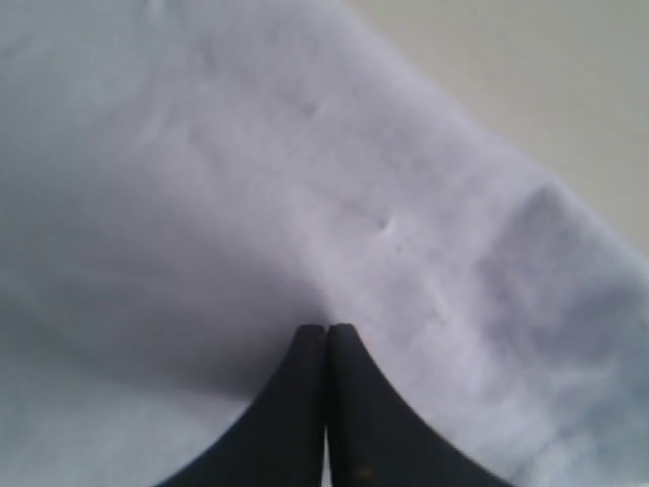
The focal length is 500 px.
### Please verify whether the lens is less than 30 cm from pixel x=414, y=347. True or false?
true

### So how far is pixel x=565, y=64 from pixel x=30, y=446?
16.5 cm

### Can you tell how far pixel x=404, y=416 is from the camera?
7.9 cm

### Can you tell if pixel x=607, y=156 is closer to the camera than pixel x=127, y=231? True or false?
false

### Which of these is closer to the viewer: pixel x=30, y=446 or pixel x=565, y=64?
pixel x=30, y=446

